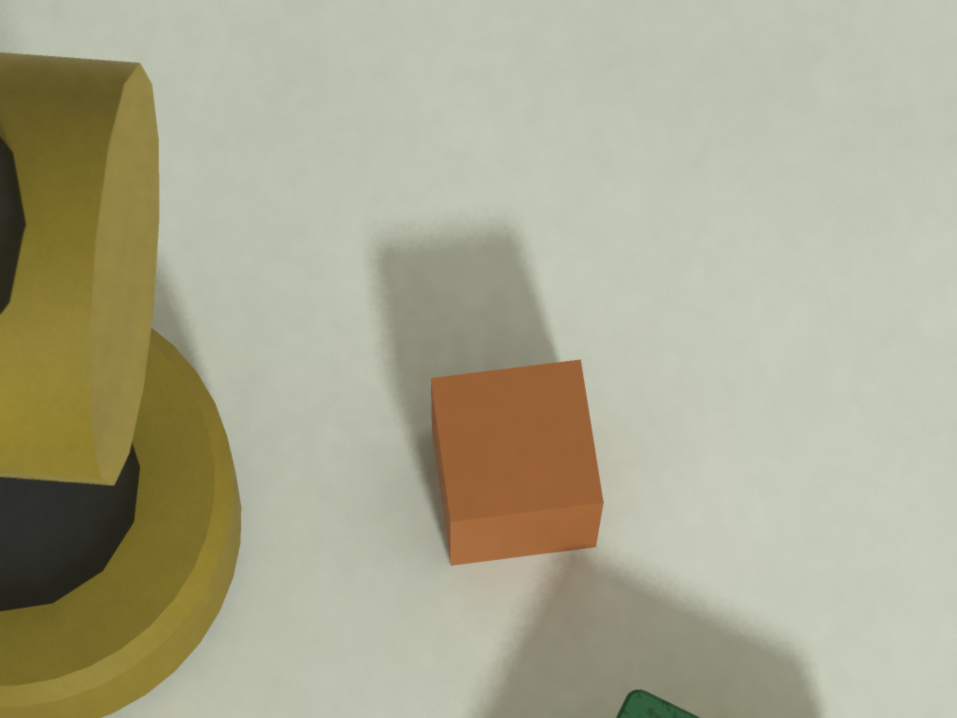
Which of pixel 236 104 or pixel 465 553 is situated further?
pixel 236 104

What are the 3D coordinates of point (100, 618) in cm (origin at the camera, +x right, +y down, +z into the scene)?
(-8.7, 5.9, 63.0)

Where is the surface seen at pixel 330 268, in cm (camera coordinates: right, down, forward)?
(-3.8, -2.3, 69.9)

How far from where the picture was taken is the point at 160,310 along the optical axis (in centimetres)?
69.4

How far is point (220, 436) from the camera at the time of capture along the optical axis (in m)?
0.648

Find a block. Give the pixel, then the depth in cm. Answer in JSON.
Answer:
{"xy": [516, 462], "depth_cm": 64.3}

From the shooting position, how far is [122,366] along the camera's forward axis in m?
0.515

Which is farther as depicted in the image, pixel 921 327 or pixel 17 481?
pixel 921 327

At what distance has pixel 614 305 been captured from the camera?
69.6 centimetres

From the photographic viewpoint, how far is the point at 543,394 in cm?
64.9

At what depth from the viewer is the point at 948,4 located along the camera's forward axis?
72.7 centimetres

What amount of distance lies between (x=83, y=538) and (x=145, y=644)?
3.6 cm

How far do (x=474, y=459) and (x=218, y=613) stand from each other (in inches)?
2.95

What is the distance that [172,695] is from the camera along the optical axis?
65.9cm

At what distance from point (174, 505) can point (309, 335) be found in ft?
0.237

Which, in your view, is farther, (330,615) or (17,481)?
(330,615)

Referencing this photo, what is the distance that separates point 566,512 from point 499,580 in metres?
0.036

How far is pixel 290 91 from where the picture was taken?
0.716 meters
